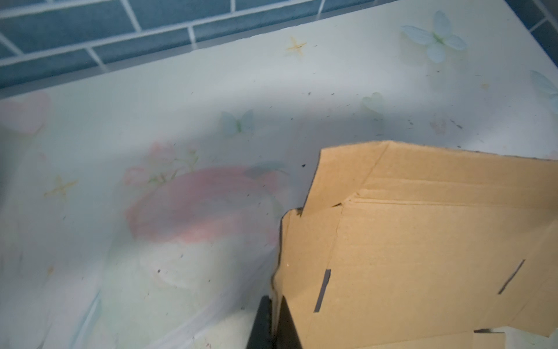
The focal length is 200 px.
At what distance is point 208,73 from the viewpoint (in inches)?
10.30

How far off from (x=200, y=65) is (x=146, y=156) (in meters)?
0.135

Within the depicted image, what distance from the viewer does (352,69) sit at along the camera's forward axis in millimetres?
296

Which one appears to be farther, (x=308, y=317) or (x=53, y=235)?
(x=53, y=235)

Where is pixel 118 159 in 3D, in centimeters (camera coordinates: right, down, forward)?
(-17.3, -3.3, 22.2)

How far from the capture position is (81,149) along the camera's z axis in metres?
0.219

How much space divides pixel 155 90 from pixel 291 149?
0.605ft

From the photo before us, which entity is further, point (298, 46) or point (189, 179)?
point (298, 46)

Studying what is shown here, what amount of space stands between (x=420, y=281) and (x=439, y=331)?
3.40 inches

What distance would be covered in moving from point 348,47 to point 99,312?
0.441 metres

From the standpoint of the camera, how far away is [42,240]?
0.636 feet

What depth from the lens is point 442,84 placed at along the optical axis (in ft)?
1.023

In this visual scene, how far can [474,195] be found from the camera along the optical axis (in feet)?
0.421

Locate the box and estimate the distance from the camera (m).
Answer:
(423,256), 0.154 m

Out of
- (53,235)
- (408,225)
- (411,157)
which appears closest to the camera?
(411,157)

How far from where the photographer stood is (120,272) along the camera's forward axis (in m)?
0.196

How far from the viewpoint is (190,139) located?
0.237 m

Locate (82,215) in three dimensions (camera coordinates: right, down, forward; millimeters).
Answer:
(-196, 24, 204)
